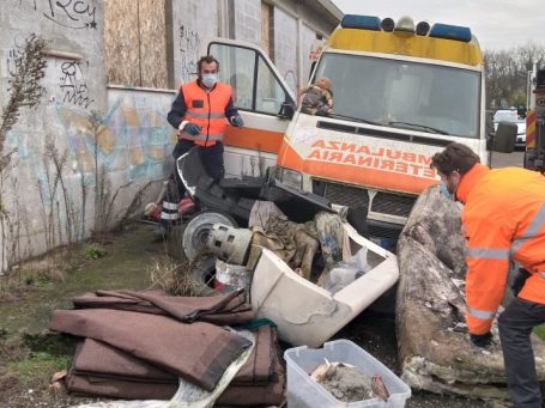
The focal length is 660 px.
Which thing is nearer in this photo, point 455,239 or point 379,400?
point 379,400

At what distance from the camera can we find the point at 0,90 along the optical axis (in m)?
5.65

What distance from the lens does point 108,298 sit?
14.2ft

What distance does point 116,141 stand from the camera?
7.93 metres

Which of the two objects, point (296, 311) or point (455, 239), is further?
point (455, 239)

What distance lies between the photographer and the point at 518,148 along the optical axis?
24.2 metres

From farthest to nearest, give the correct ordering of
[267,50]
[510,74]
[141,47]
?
[510,74], [267,50], [141,47]

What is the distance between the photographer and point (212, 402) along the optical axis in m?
3.60

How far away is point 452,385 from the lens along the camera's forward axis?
3.83m

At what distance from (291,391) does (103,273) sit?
10.6 ft

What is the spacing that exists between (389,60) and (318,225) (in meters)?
2.53

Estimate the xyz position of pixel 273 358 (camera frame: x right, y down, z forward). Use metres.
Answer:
(0.01, 0.91, 3.86)

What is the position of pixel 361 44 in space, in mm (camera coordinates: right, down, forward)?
(965, -1734, 7098)

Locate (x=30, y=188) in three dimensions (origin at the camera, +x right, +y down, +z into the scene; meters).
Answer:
(-2.24, -0.15, 6.20)

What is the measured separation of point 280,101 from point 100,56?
2.06 m

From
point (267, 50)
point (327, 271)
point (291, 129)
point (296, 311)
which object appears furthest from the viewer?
point (267, 50)

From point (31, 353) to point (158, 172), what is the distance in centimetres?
504

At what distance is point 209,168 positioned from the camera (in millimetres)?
7167

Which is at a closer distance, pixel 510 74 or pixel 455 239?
pixel 455 239

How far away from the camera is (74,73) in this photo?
272 inches

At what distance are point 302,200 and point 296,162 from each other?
0.79 meters

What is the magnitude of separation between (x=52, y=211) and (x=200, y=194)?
1486mm

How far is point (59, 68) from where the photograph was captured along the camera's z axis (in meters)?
6.64
